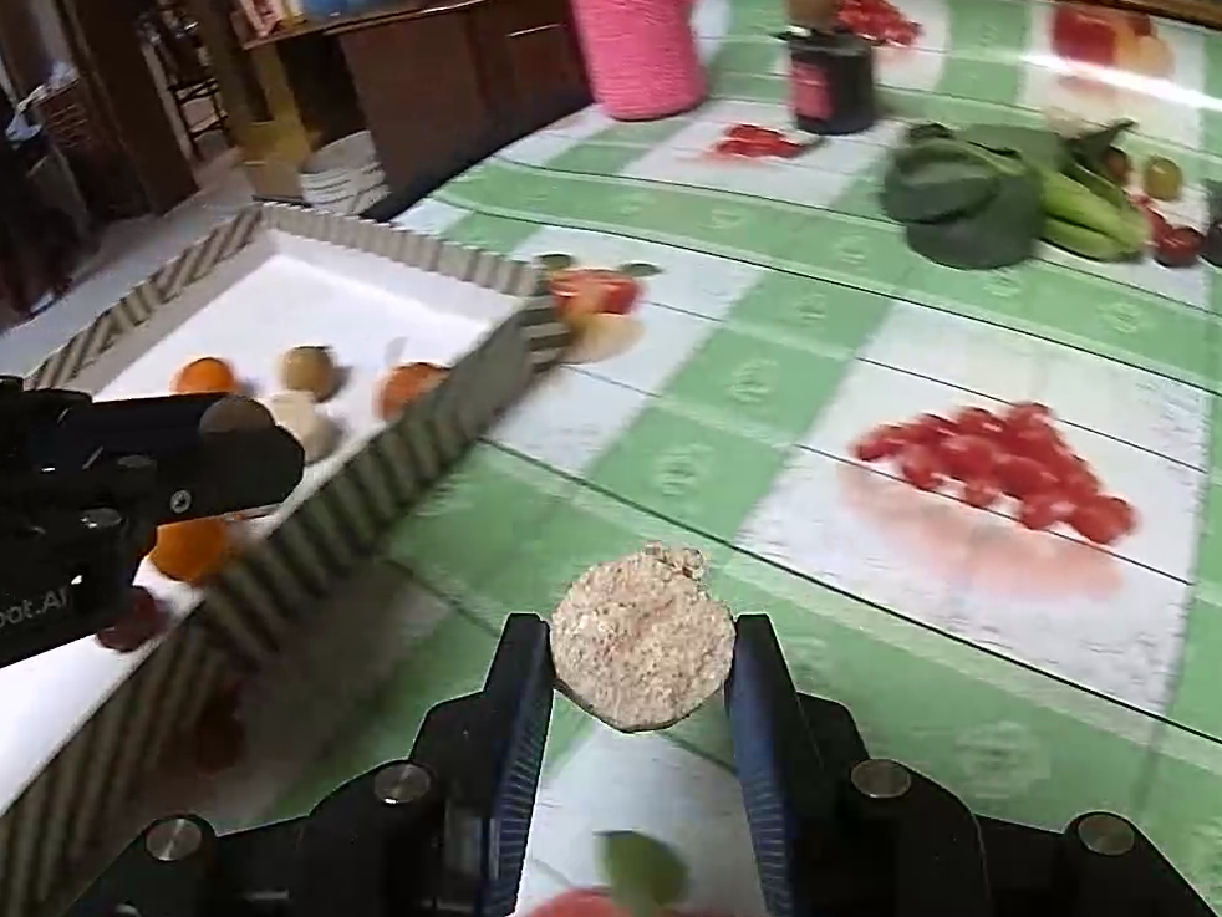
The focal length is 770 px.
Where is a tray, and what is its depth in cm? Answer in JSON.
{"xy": [415, 444], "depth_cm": 25.2}
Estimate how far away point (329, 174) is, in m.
1.852
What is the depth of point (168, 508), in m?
0.138
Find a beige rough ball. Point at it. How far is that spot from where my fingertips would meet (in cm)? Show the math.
Where the fingertips would meet: at (638, 651), depth: about 12.9 cm
Beige rough ball: at (641, 652), depth: about 11.4 cm
Forward = object depth - fingertip depth = 11.4 - 12.9 = -1.5 cm
Right of the fingertips: about 0.0 cm
Down from the fingertips: about -0.4 cm
Distance = sqrt(forward^2 + right^2 + down^2) = sqrt((-1.5)^2 + 0.0^2 + (-0.4)^2) = 1.6 cm
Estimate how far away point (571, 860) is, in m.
0.161
